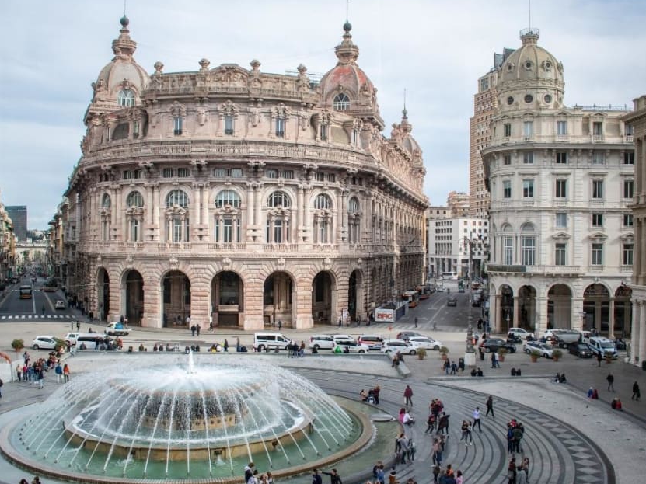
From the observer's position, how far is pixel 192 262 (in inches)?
2528

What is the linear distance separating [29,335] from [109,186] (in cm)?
1584

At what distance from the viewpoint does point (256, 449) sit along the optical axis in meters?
27.3

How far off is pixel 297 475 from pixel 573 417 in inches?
611

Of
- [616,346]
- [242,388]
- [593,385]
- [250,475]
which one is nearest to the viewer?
[250,475]

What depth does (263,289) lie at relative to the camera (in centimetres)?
6517

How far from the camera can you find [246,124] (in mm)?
65434

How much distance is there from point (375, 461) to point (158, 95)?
47333 millimetres

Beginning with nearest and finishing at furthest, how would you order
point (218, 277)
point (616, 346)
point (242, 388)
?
point (242, 388)
point (616, 346)
point (218, 277)

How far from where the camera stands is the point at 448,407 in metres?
36.4

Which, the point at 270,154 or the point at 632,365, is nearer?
the point at 632,365

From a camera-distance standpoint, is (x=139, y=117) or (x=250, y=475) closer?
(x=250, y=475)

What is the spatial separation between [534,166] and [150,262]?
115 feet

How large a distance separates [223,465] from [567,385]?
2378 centimetres

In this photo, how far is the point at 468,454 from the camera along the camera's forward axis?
93.2 feet

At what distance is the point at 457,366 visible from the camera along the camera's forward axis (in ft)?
151

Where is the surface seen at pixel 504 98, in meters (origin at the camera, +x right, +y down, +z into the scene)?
(16.54, -13.14, 65.78)

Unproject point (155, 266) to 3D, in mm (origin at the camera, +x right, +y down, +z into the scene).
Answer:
(-15186, 2260, 64983)

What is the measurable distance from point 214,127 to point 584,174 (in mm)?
32850

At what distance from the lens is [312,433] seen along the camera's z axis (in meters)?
29.9

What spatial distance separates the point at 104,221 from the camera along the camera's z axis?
7079 centimetres

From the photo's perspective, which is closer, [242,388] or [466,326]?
[242,388]

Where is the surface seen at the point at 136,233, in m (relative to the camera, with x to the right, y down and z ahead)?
(-17.54, -0.80, 67.25)
